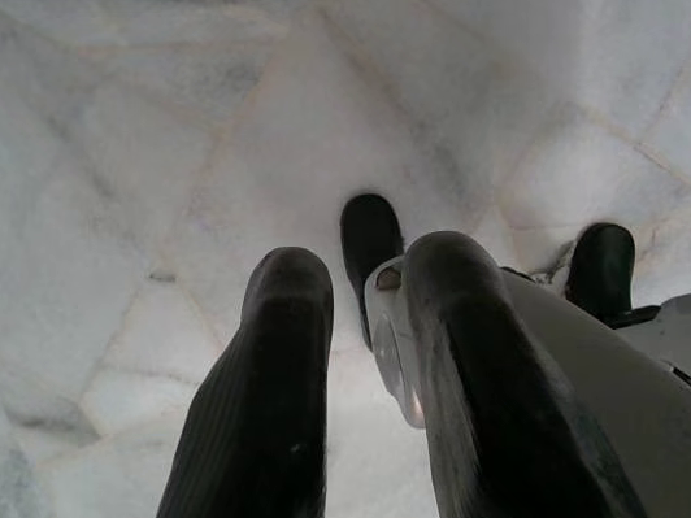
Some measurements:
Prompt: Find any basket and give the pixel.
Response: I can't spot any basket.

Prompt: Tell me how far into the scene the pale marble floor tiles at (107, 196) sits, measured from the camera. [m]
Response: 0.629 meters

